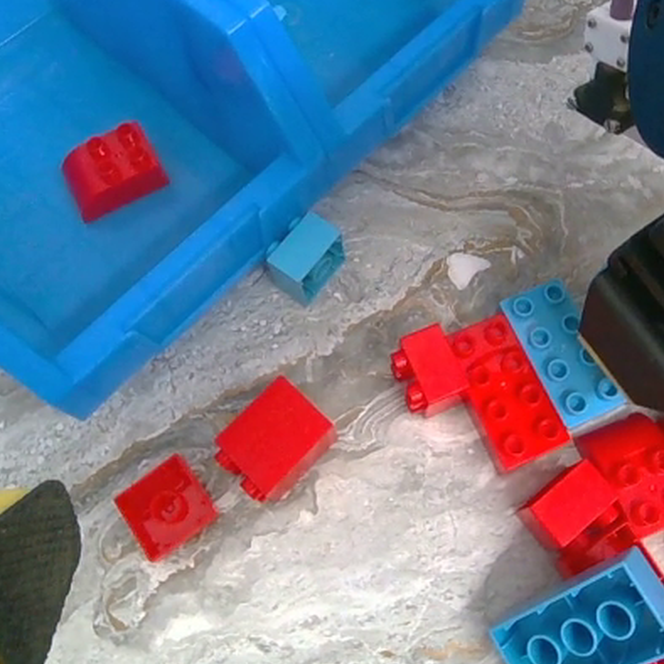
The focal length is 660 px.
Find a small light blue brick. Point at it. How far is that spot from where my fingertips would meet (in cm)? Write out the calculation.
Where the fingertips would meet: at (391, 527), depth ≈ 9.3 cm
Small light blue brick: at (305, 255), depth ≈ 30.1 cm
Forward = object depth - fingertip depth = 30.1 - 9.3 = 20.8 cm
Right of the fingertips ≈ -3.6 cm
Down from the fingertips ≈ -4.6 cm
Straight-line distance = √(forward² + right² + down²) = √(20.8² + (-3.6)² + (-4.6)²) = 21.6 cm
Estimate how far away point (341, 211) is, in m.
0.345
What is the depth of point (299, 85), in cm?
27.4
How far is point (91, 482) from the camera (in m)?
0.292
